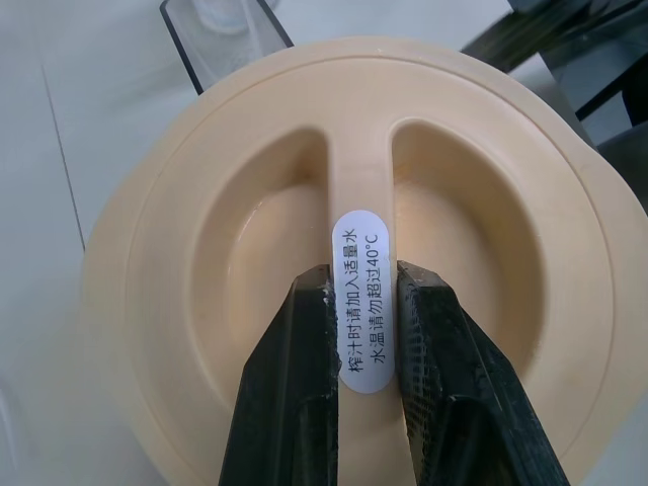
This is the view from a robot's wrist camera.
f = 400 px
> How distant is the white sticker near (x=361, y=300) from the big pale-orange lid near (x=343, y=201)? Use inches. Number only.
0.9
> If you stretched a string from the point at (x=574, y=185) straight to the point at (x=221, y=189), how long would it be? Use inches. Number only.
3.6
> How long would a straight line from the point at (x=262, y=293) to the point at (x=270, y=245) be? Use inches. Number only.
0.5
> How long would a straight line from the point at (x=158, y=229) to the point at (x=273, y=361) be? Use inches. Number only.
2.1
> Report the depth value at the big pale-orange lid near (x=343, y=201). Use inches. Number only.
3.8
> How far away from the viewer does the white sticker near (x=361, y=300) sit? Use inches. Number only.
3.5
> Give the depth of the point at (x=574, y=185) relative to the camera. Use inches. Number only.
4.0
